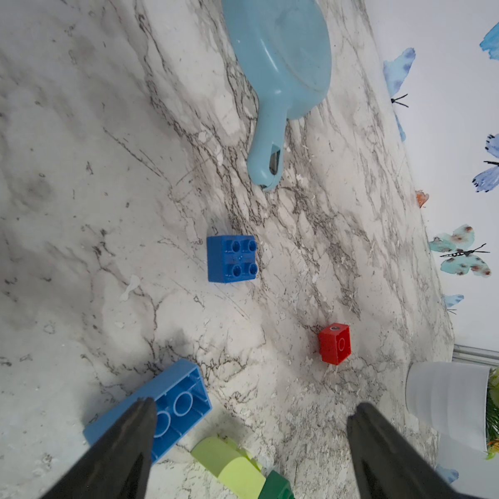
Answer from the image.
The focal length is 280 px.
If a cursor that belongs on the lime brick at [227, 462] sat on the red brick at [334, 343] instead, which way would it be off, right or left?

Right.

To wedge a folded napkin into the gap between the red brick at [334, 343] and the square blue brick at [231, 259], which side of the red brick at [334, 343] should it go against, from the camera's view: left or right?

Left.

